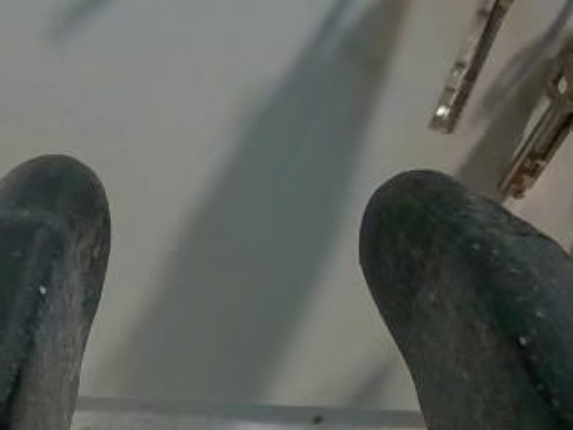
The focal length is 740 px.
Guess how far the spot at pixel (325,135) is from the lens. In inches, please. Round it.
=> 8 in
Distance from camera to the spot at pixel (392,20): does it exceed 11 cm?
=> Yes
